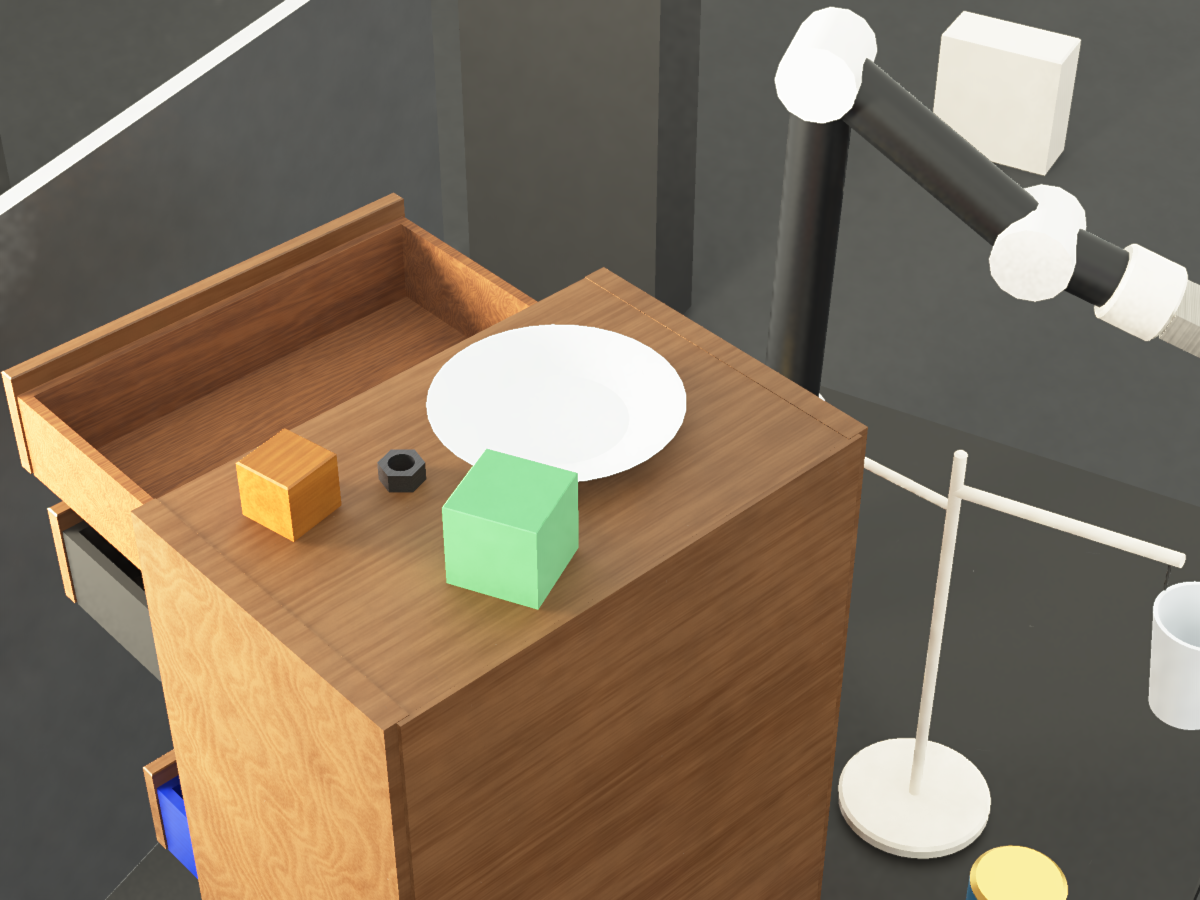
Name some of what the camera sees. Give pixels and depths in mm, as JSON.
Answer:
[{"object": "nut", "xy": [401, 471], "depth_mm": 1289}]

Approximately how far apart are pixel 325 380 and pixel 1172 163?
2.887 meters

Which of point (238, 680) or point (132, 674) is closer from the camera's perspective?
point (238, 680)

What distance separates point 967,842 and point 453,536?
2.439 feet

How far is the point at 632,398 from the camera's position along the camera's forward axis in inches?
53.47

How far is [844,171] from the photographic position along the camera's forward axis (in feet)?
5.851

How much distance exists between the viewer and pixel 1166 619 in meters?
1.533

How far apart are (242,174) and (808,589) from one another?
2.955 feet

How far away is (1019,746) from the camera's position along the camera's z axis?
1866 mm

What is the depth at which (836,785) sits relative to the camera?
6.003 feet

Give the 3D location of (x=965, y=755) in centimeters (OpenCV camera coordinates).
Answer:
(32.2, 26.9, 185.7)

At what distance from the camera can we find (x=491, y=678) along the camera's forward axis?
3.869 ft

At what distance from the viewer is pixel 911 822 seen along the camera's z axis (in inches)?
70.03

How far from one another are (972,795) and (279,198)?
90.3cm

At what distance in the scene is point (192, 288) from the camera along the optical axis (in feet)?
4.931

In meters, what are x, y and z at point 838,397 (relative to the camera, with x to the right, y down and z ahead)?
(0.256, -0.056, 2.263)

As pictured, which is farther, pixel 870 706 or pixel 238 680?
pixel 870 706

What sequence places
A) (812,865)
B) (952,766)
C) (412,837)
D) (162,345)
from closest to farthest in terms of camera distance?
(412,837)
(162,345)
(812,865)
(952,766)
